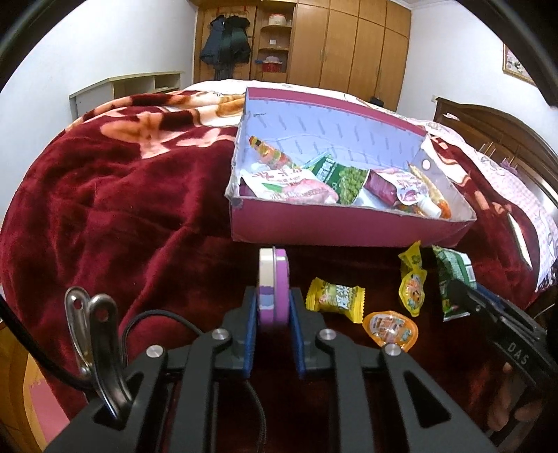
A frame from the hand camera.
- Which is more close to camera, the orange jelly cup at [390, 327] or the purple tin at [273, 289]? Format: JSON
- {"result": "purple tin"}
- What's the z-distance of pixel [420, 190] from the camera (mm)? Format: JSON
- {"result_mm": 205}
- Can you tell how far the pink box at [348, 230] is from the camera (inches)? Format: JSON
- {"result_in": 6.3}
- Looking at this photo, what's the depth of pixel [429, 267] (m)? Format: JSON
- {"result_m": 0.190}
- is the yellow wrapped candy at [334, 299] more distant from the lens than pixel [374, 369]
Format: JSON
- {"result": true}
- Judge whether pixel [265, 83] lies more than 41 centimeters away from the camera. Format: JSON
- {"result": true}
